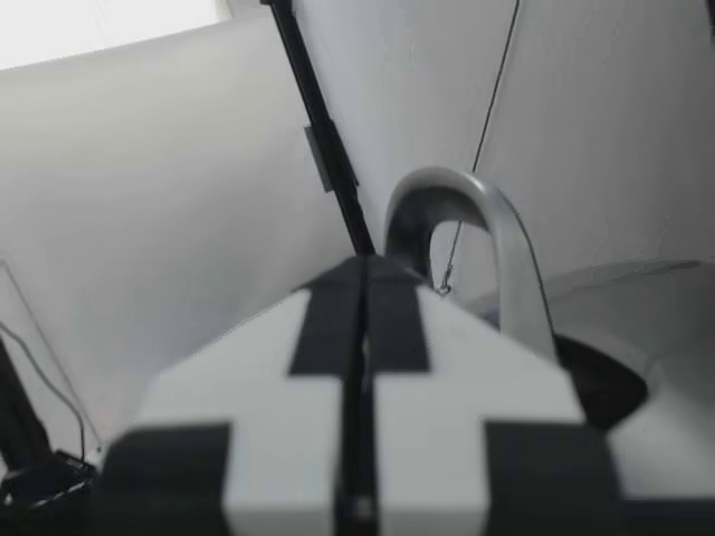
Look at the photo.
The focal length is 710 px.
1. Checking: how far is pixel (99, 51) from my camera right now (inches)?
The depth is 35.2in.
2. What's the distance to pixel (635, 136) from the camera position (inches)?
I'd say 16.0in.
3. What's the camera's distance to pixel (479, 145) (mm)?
569mm from the camera.
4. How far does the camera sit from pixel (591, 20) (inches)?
I'd estimate 15.9in.
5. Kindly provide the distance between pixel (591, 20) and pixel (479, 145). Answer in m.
That's roughly 0.174m.
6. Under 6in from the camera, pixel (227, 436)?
yes
